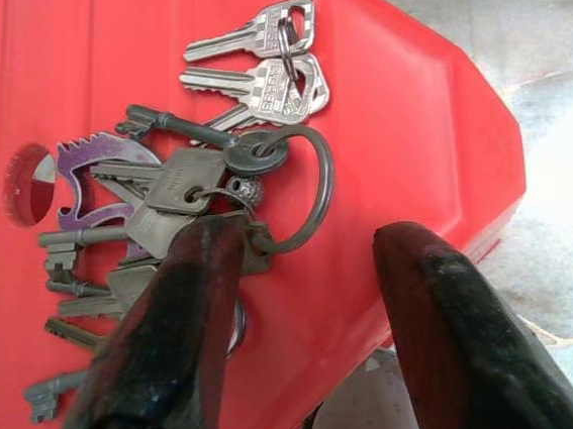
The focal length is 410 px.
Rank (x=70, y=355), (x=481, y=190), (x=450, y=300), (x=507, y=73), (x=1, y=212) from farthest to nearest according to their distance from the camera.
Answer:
(x=507, y=73) → (x=1, y=212) → (x=70, y=355) → (x=481, y=190) → (x=450, y=300)

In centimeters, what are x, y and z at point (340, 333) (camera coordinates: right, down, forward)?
(1.4, 3.2, 11.0)

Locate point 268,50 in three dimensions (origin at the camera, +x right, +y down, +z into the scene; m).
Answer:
(-0.006, -0.052, 0.129)

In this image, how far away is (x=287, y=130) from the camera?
114 mm

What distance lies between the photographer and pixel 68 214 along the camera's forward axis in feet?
0.486

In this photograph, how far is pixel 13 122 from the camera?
0.173m

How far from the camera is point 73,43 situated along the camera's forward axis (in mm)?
164

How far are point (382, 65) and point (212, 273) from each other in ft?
0.275

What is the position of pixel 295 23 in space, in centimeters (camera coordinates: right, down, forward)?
(0.3, -6.1, 13.0)

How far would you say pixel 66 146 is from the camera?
15.4 centimetres

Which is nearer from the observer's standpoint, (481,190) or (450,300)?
(450,300)

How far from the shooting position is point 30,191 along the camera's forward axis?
0.173m

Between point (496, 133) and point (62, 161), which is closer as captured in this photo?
point (496, 133)

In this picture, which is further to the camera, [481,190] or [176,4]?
[176,4]

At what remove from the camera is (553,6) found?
483 millimetres

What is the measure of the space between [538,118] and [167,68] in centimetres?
48.2

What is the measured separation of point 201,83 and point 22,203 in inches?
3.80

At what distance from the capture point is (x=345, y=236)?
0.112 metres

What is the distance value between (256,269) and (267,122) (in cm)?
4.7

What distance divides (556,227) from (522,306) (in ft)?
0.324

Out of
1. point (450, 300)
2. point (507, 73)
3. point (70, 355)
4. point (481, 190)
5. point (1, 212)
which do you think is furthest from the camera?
point (507, 73)

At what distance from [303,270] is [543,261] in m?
0.457

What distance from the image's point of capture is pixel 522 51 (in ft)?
1.606
